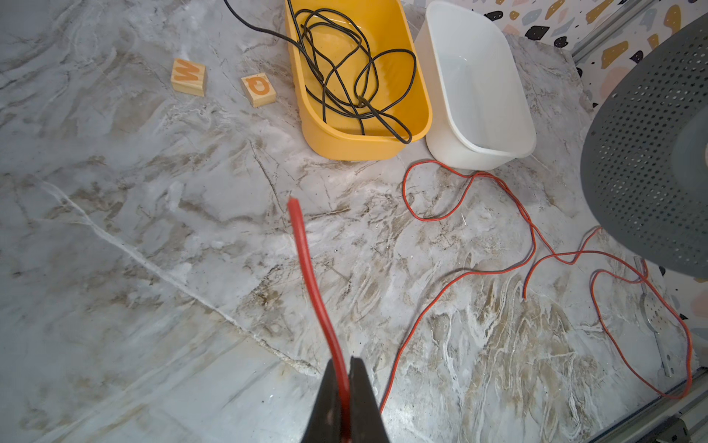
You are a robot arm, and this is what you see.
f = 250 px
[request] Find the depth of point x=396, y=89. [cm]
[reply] ~35.9 cm
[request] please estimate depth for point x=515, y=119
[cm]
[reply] ~39.2 cm
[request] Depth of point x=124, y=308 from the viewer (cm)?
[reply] ~21.5 cm
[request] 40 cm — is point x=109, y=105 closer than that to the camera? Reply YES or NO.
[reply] YES
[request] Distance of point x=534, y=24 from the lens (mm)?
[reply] ~570 mm
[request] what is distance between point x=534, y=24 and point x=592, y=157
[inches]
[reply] ~21.4 in
